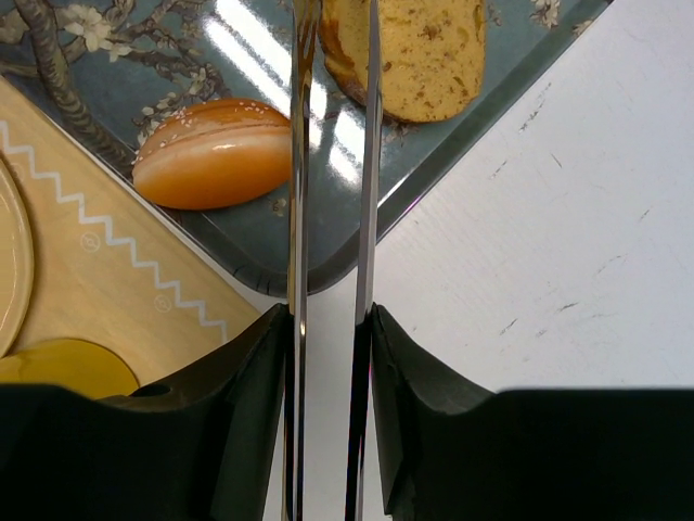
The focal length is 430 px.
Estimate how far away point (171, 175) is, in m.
0.190
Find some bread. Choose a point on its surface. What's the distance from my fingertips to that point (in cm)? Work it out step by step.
Where the fingertips would meet: pixel (329, 314), depth ≈ 14.9 cm
Bread: pixel (220, 152), depth ≈ 18.7 cm
Ahead = object depth - fingertip depth = 18.7 - 14.9 = 3.8 cm
Right of the fingertips ≈ -5.0 cm
Down from the fingertips ≈ -6.7 cm
Distance = √(ahead² + right² + down²) = √(3.8² + (-5.0)² + (-6.7)²) = 9.2 cm
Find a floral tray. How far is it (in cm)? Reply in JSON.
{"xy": [106, 65], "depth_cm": 22.0}
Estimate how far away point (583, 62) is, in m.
0.257
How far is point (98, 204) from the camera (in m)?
0.232
